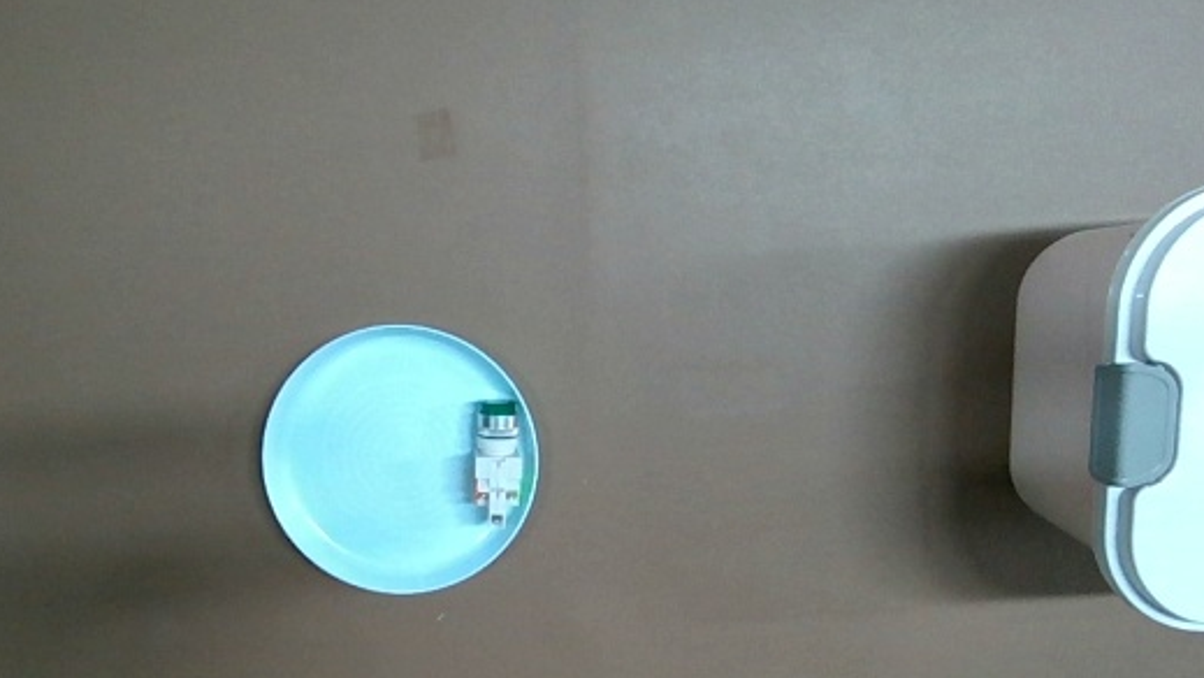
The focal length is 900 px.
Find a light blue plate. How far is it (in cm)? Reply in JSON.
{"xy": [367, 440], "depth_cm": 61.3}
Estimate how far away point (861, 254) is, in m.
0.59
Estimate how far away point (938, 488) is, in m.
0.62
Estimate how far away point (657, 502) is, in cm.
62.4
